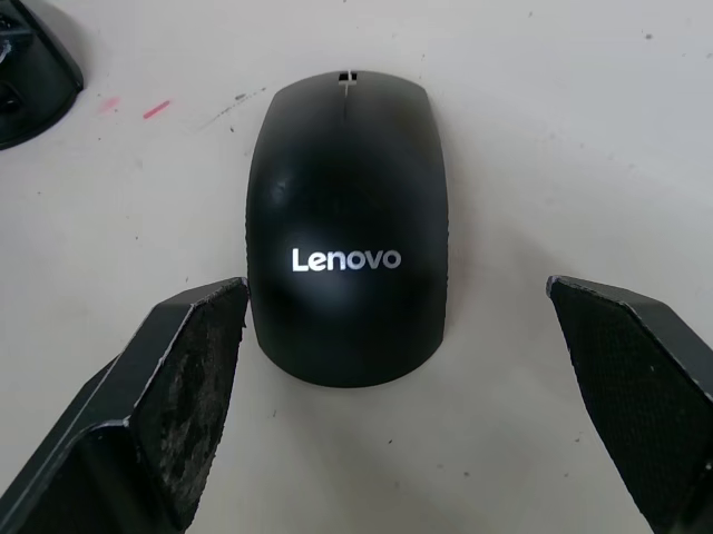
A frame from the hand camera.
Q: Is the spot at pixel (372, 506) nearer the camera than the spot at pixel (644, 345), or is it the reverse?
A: the spot at pixel (644, 345)
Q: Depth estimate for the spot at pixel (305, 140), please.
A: 12.7 cm
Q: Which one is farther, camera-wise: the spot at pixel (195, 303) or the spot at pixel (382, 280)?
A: the spot at pixel (382, 280)
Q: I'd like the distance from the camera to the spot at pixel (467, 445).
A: 11.1 cm
